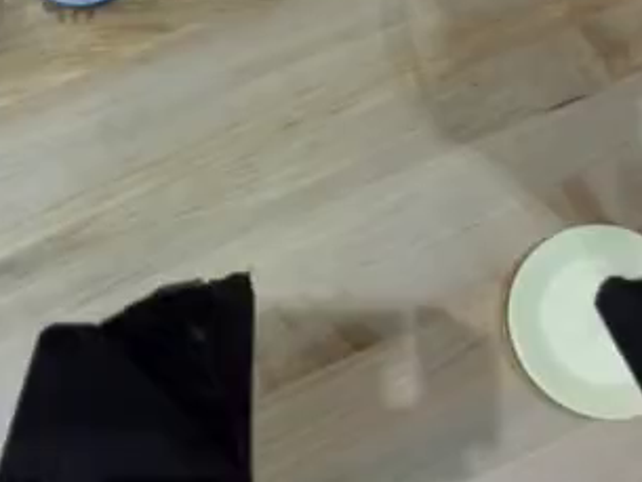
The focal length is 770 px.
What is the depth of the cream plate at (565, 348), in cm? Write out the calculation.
Actual size ≈ 11.2 cm
Opposite edges: (562, 406), (617, 229)
Apparent size = sqrt((617 - 562)^2 + (406 - 229)^2) = 185 px
Depth = focal length * actual size / apparent size = 770 * 11.2 / 185 = 46.6 cm
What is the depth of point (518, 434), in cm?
44.9
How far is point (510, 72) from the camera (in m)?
0.493
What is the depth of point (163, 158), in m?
0.481
